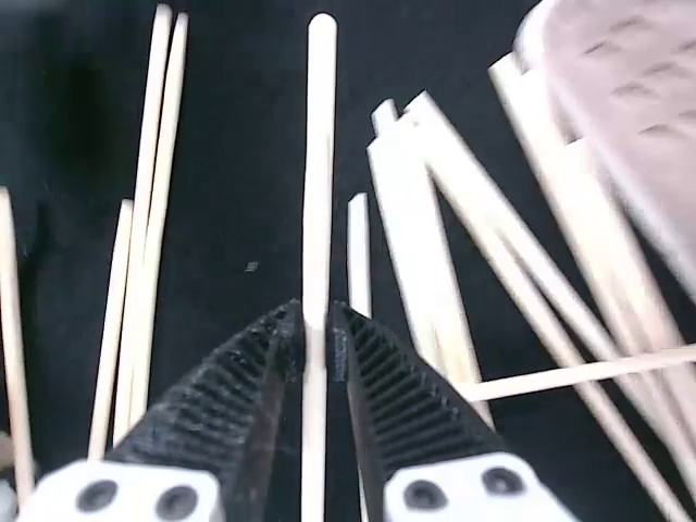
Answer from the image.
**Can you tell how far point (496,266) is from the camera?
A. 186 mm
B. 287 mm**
A

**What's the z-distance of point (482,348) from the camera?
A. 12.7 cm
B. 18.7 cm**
B

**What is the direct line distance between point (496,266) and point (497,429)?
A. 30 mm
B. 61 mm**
B

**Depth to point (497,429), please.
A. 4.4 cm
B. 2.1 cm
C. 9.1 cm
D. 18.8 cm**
D

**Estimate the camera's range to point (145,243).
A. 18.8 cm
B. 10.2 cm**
A

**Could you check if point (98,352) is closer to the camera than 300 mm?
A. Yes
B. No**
A

